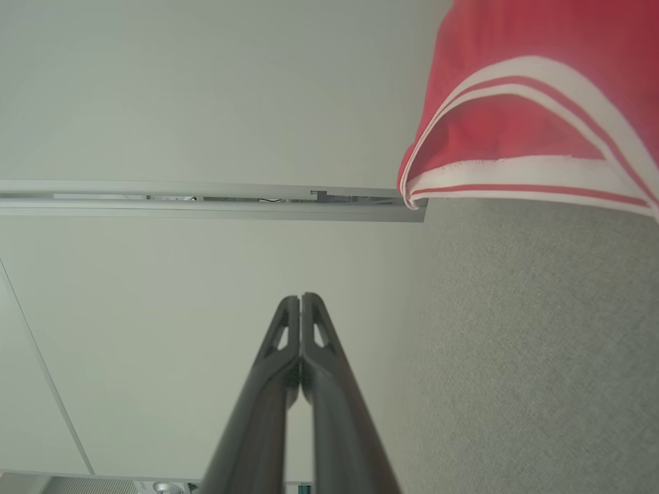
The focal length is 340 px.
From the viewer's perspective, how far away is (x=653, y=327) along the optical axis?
141mm

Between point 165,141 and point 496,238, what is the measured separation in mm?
647

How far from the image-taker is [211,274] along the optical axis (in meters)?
0.777

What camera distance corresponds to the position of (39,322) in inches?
30.15

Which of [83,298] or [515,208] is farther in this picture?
[83,298]

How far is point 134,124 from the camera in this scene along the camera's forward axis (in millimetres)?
651

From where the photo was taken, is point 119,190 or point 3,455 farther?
point 3,455

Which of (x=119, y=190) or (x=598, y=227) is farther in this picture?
(x=119, y=190)

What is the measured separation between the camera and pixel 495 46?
19.1 cm

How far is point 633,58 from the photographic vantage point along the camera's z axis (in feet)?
0.416

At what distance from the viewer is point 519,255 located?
0.741 feet

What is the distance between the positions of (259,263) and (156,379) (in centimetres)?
45.1

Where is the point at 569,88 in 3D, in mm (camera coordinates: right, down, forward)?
(99, -65, 151)

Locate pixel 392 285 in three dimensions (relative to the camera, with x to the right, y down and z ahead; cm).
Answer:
(14.5, 8.9, 79.9)

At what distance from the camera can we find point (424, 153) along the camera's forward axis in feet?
0.797

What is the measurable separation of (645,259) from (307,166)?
2.008ft

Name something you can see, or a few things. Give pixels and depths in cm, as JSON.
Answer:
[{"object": "garment", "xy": [580, 110], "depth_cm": 15.0}]

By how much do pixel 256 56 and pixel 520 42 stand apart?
0.563 metres
